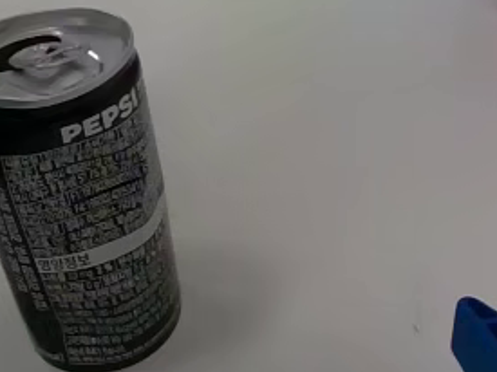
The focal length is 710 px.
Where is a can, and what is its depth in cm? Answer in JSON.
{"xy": [67, 194], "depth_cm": 18.7}
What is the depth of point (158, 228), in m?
0.210
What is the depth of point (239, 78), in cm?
37.0
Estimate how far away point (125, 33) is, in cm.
19.3
